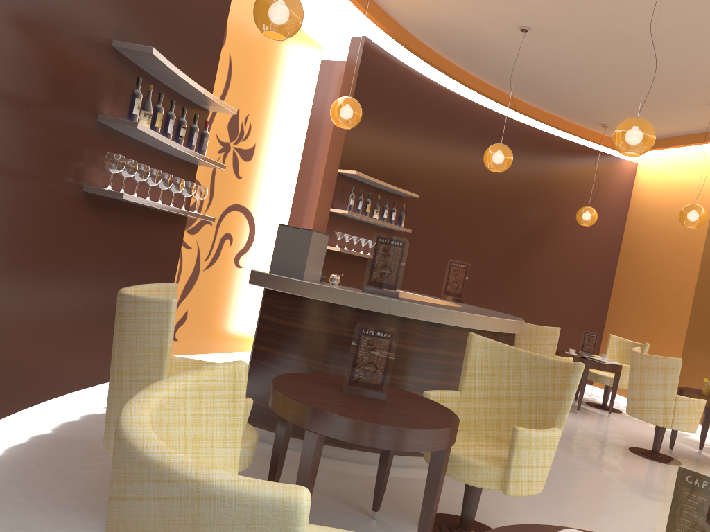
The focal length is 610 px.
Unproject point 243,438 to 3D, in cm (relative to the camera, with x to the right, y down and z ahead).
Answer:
(-47, 72, 256)

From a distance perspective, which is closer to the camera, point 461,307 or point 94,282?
point 94,282

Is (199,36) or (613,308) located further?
(613,308)

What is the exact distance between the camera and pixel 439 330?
4.10 m

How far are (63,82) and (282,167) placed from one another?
4123mm

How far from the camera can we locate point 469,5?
607 cm

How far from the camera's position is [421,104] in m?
7.84

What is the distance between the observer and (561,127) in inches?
360

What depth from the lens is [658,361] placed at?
228 inches

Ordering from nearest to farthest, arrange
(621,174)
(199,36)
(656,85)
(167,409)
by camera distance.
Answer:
(167,409) < (199,36) < (656,85) < (621,174)

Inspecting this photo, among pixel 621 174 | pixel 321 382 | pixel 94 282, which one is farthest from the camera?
pixel 621 174

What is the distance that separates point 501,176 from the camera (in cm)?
893

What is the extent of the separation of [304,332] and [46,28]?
221 cm

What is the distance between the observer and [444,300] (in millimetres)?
5784

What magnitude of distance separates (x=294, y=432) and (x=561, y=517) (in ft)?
5.71

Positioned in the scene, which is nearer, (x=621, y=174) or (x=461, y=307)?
(x=461, y=307)

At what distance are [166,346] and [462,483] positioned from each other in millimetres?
2539

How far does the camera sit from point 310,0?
6.41 metres

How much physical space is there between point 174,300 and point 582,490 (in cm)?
352

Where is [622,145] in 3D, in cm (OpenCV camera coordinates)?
(200, -90, 459)

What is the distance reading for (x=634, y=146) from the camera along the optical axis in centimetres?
454

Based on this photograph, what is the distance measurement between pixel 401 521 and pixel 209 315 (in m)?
3.89

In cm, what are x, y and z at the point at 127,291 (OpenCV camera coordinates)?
(-90, 10, 244)
